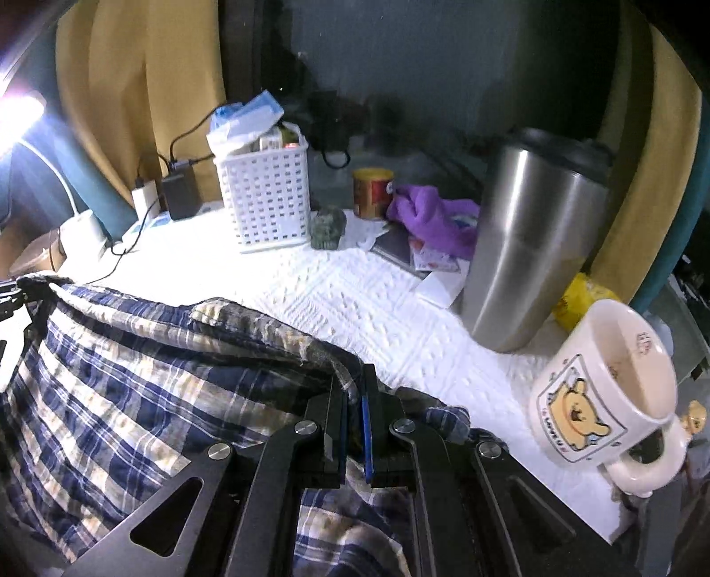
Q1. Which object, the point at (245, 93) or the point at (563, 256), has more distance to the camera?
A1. The point at (245, 93) lies farther out.

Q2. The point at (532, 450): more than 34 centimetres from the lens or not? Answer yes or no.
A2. no

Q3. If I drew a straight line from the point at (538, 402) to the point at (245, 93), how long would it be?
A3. Estimated: 43.4 centimetres.

